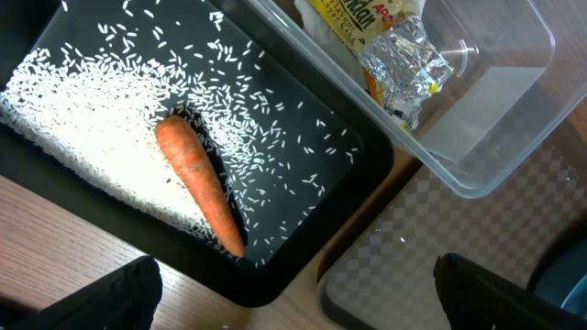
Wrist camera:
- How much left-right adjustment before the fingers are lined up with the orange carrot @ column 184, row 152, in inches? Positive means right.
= -3
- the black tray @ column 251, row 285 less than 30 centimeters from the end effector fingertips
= Yes
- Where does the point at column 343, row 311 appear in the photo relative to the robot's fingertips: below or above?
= Below
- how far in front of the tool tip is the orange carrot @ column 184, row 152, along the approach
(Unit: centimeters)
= 13
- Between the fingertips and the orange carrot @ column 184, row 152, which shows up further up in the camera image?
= The orange carrot @ column 184, row 152
